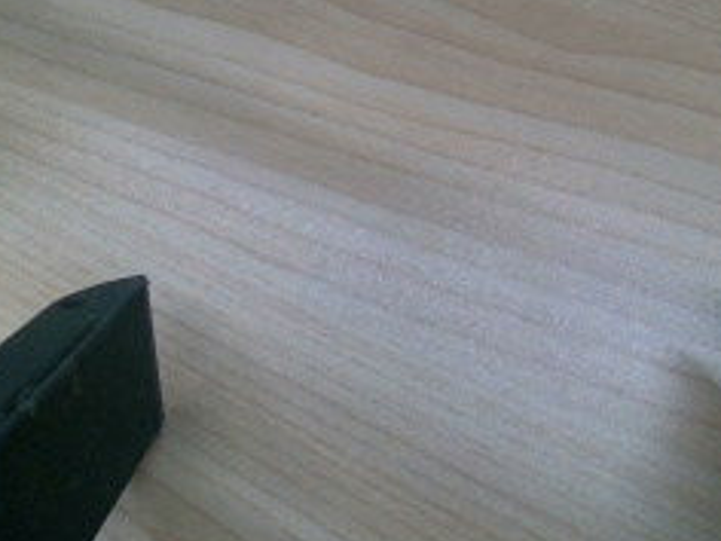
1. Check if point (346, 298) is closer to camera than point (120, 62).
yes
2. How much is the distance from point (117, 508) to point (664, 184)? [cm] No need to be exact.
Straight line: 11 cm.
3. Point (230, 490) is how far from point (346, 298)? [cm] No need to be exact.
Best guess: 4 cm.
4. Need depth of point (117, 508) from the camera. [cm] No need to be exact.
Close to 10 cm.
